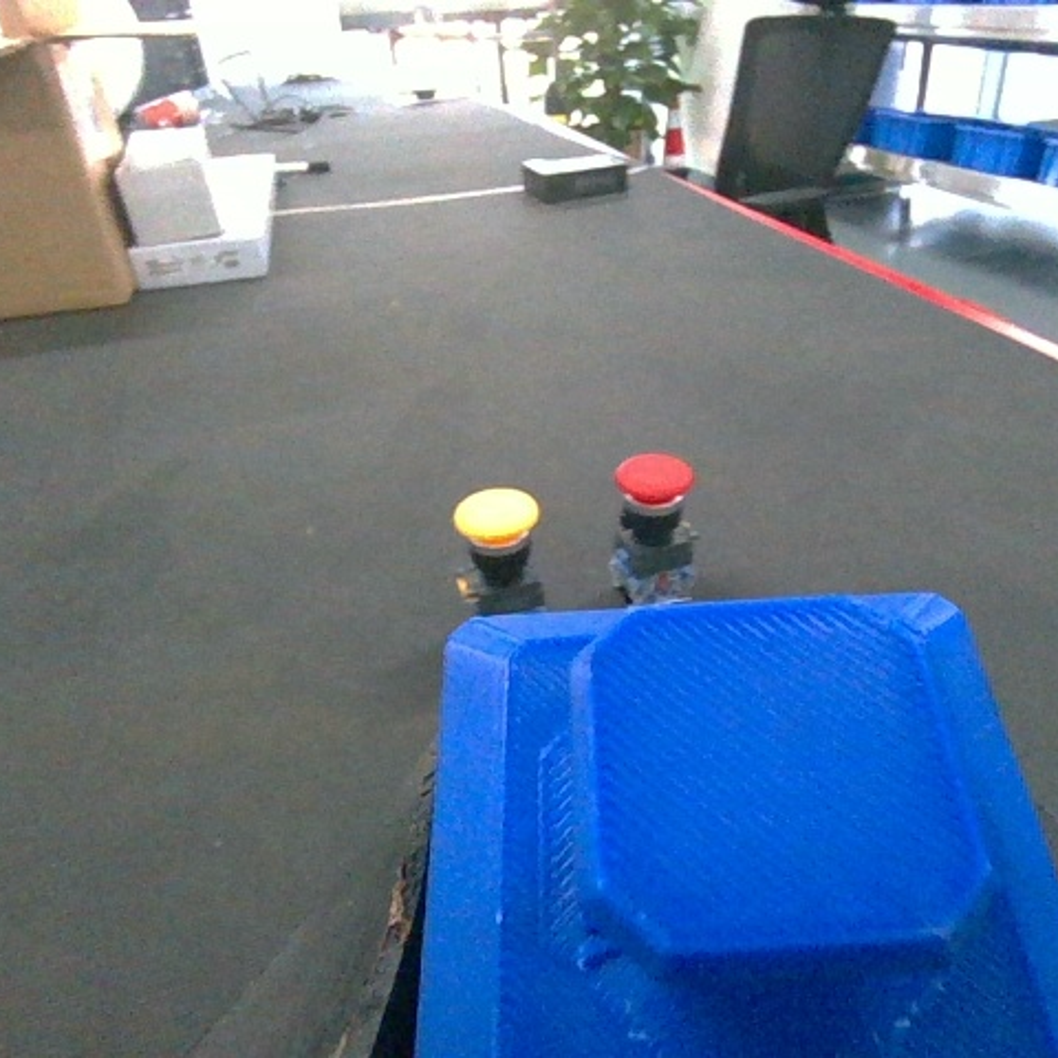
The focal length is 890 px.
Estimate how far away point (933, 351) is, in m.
0.788
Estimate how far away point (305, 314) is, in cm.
91.1
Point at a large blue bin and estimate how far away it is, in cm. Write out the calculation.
Location: (737, 827)
Endpoints: (435, 826), (1037, 826)
Span in the image = 1037 - 435 = 602 px
Physical span: about 4.7 cm
Depth = focal length * physical span / span in the image = 890 * 4.7 / 602 = 6.9 cm
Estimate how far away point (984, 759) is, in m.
0.069
